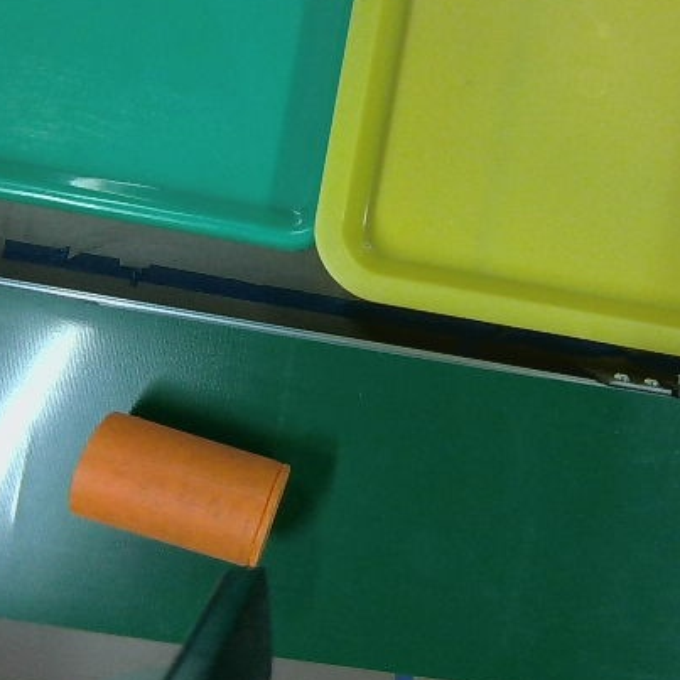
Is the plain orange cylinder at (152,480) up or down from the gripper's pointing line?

Down.

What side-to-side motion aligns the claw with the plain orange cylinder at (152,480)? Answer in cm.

Left 13.4 centimeters.

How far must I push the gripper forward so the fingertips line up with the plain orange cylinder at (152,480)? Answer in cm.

About 16.6 centimeters.

